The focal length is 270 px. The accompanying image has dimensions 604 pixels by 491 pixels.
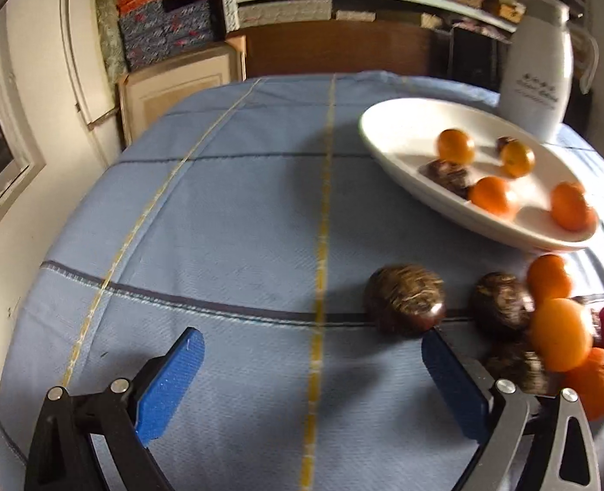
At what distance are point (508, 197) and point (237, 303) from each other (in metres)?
0.186

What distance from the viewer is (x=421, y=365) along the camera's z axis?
0.112 m

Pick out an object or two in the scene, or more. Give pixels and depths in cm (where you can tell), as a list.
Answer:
- dark brown fruit (405, 299): 11.3 cm
- white jug (534, 63)

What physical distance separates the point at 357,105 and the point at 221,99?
24.5 centimetres

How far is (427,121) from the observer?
10.64 inches

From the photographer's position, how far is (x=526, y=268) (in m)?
0.141

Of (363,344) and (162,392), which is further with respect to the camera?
(363,344)

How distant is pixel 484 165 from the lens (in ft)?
0.718

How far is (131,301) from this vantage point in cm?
14.9

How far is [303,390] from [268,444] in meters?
0.031

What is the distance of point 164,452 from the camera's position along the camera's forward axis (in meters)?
0.087

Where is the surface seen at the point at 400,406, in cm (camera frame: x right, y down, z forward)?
(4.5, 7.4, 10.0)

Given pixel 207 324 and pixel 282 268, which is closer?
pixel 207 324

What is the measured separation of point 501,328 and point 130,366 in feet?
0.677

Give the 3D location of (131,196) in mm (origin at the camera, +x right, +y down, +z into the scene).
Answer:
(-176, -52, 230)

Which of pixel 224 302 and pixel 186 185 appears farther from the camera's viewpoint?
pixel 186 185

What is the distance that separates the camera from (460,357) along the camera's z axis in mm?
76

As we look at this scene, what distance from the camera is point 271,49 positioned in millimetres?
899
